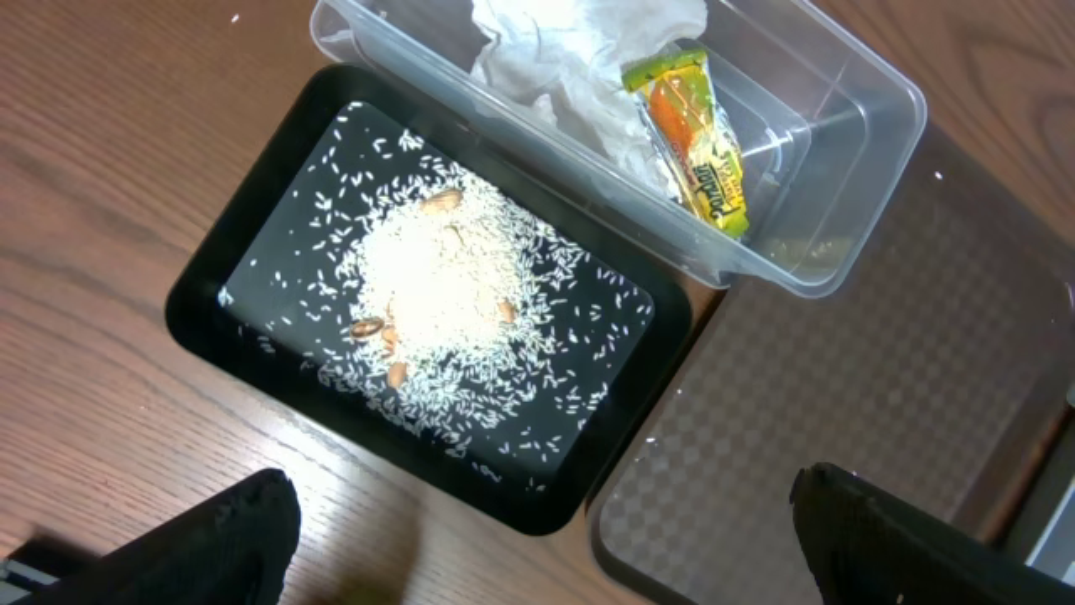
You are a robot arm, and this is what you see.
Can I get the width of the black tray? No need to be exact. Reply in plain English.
Maybe 210mm.
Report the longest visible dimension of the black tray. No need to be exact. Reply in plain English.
Around 297mm, longest side.
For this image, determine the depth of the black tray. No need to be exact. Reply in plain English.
About 335mm.
